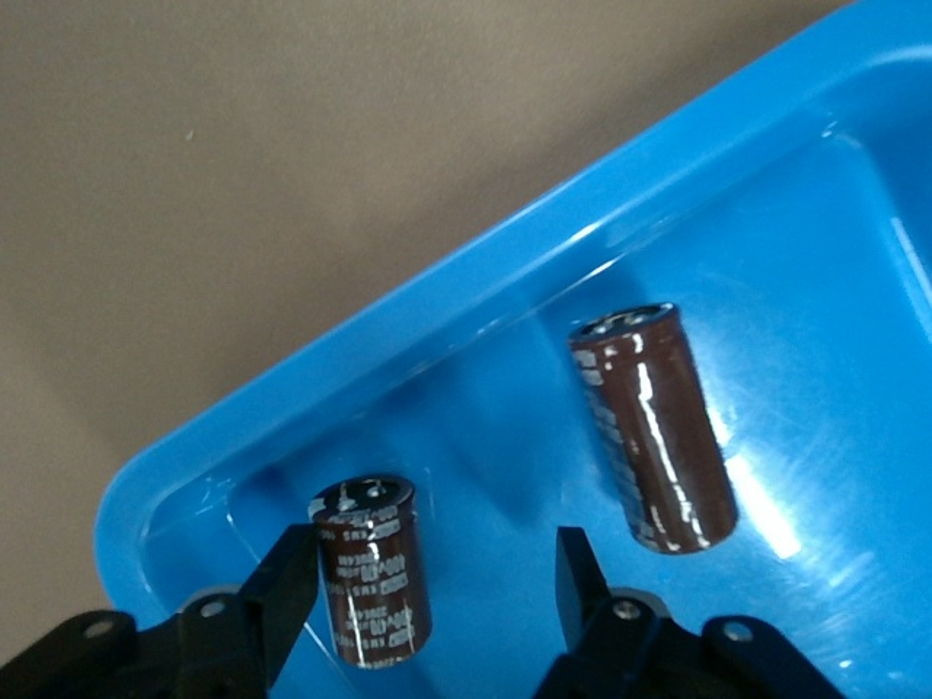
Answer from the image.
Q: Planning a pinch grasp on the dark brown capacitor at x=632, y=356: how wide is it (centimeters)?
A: 2.6 cm
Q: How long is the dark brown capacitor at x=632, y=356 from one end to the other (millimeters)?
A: 65 mm
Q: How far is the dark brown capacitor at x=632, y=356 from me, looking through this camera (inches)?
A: 5.4 in
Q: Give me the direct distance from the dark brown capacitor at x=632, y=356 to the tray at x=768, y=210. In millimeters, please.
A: 60 mm
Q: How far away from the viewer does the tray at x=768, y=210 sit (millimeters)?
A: 153 mm
